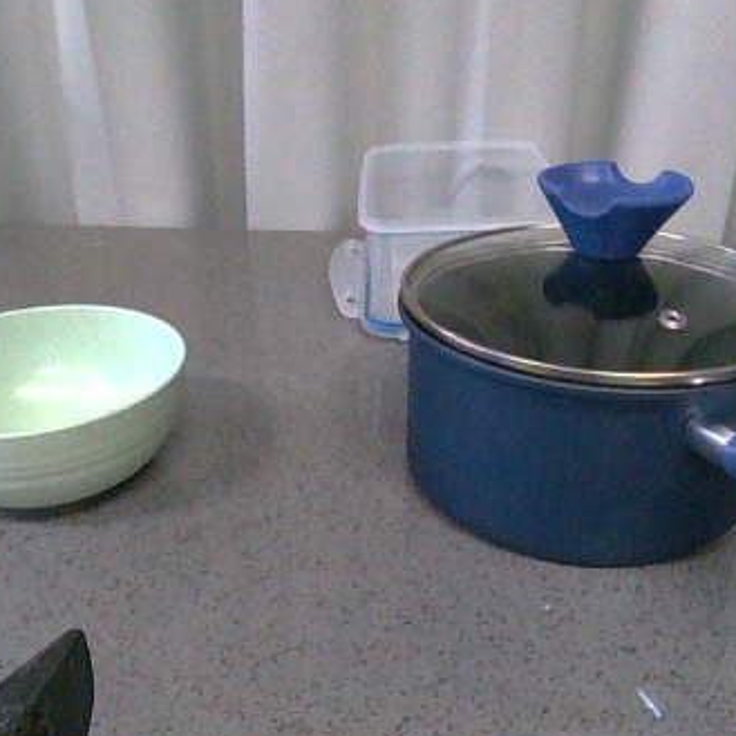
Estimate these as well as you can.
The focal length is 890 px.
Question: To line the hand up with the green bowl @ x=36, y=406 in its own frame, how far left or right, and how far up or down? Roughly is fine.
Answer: In the gripper's own frame, pointing the fingers straight at the green bowl @ x=36, y=406 calls for a shift of 18 cm left and 13 cm down.

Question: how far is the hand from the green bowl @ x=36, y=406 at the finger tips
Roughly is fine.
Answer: The green bowl @ x=36, y=406 is located 39 cm from the end effector's fingertips.

